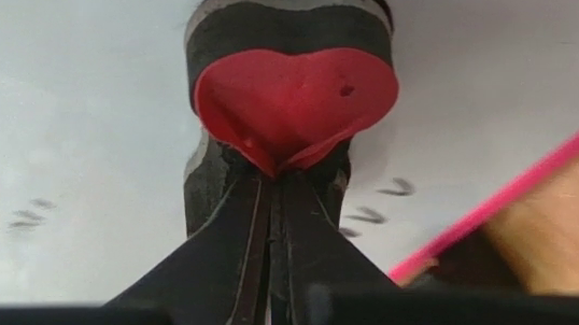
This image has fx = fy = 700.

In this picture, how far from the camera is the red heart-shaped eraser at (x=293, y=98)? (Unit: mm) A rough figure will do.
The red heart-shaped eraser at (x=293, y=98) sits about 132 millimetres away.
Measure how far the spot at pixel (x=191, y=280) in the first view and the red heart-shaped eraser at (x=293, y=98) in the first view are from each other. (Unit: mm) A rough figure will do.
I'd say 55 millimetres.
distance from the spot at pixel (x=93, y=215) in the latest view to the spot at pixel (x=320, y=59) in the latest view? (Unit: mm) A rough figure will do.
That's roughly 97 millimetres.
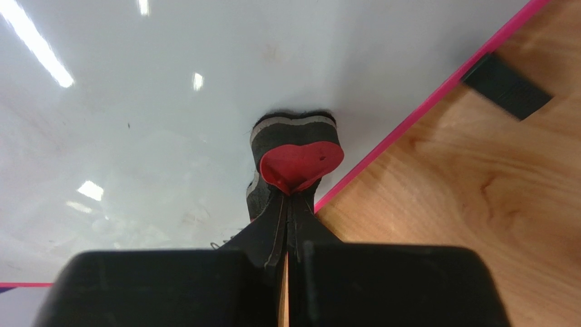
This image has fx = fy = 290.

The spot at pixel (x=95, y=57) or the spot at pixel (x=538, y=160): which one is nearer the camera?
The nearer one is the spot at pixel (x=95, y=57).
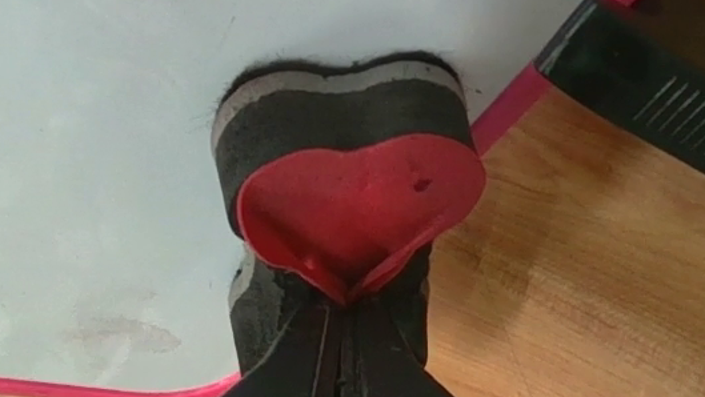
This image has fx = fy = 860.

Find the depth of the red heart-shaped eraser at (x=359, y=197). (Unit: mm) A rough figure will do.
Close to 122 millimetres.
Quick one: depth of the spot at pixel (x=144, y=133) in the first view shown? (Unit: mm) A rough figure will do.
Estimated at 172 millimetres.
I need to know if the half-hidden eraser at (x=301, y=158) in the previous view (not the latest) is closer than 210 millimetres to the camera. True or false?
true
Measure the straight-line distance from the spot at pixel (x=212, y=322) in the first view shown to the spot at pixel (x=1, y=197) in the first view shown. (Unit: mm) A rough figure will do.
I get 136 millimetres.
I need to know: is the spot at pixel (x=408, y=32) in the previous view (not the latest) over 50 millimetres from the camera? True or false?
true
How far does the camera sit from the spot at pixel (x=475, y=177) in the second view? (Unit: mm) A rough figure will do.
Around 145 millimetres.
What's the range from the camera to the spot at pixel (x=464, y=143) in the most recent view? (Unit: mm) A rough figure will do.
Somewhere near 119 millimetres.
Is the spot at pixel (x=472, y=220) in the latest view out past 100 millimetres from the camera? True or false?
true
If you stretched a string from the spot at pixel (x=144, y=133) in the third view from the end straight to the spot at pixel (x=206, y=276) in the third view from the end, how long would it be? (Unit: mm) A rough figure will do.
approx 91 millimetres
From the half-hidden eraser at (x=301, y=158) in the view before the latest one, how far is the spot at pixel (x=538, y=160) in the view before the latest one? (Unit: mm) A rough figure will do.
Estimated: 104 millimetres.
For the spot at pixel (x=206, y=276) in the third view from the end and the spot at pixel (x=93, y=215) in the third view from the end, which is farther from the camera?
It would be the spot at pixel (x=93, y=215) in the third view from the end.
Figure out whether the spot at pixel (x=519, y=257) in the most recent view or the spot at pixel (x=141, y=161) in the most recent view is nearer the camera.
The spot at pixel (x=141, y=161) in the most recent view, by the look of it.
